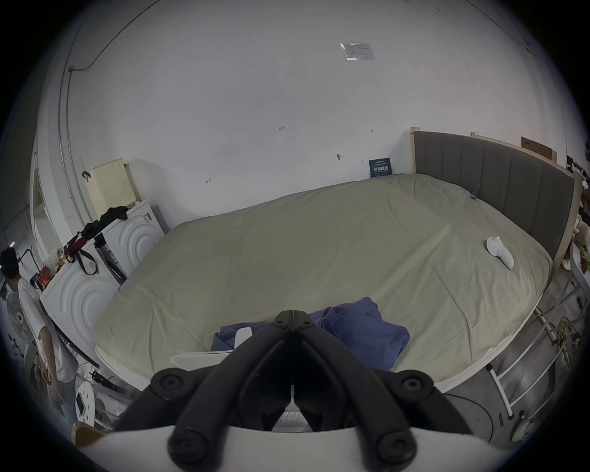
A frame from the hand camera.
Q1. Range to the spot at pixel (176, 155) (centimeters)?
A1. ~107.6 cm

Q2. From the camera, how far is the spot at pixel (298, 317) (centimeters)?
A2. ~9.6 cm

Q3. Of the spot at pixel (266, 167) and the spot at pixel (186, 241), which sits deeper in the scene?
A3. the spot at pixel (266, 167)

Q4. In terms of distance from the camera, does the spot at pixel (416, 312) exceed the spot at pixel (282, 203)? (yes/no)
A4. no

